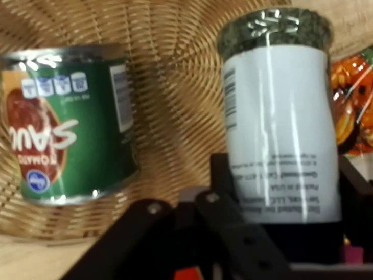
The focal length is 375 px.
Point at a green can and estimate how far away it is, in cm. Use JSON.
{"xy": [94, 148], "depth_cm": 17.6}
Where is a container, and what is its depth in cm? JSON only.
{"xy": [281, 107], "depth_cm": 13.3}
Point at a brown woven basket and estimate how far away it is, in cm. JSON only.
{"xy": [176, 10], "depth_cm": 23.4}
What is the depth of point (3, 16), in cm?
19.3
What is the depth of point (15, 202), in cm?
21.9
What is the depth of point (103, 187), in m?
0.18
